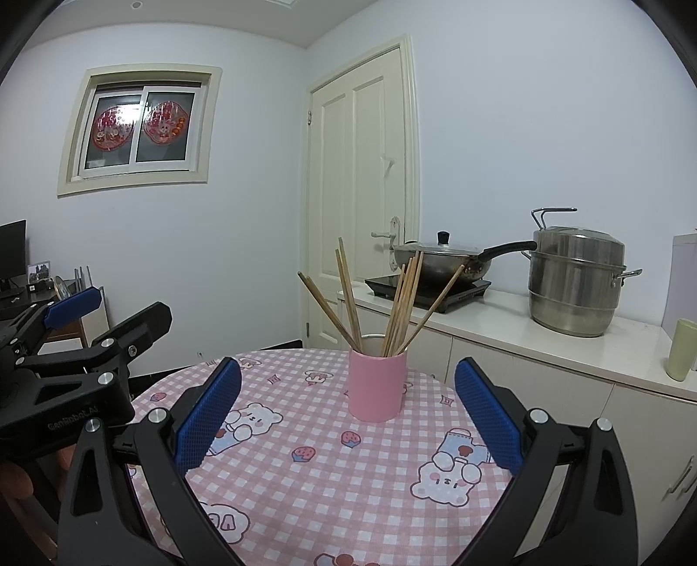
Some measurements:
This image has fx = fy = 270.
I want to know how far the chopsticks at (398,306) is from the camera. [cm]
Around 39.8 centimeters
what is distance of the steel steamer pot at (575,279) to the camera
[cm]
Around 42.5 centimeters
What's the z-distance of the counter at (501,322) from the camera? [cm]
Around 55.9 centimeters
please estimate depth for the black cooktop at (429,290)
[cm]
Around 70.3 centimeters
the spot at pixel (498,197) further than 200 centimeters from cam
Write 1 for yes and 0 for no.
0
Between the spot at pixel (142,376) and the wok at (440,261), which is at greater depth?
The spot at pixel (142,376)
